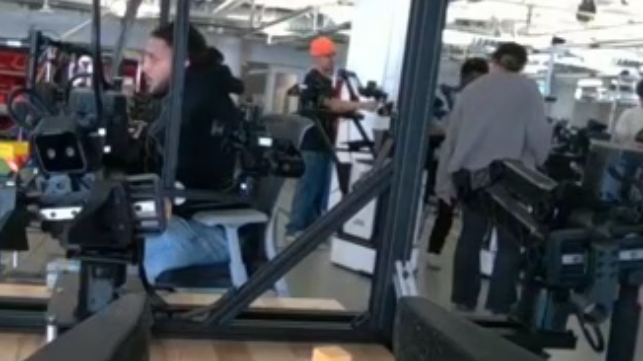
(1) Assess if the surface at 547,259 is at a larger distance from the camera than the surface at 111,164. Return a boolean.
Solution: true
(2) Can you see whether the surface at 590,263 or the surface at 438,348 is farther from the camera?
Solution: the surface at 590,263
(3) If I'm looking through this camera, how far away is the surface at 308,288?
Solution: about 3.079 meters
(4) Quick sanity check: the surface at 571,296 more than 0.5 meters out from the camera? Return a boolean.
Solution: true
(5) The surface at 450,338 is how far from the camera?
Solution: about 0.091 meters
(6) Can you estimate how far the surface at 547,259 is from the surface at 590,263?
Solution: about 0.047 meters
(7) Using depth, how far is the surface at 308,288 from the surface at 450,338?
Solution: about 3.031 meters
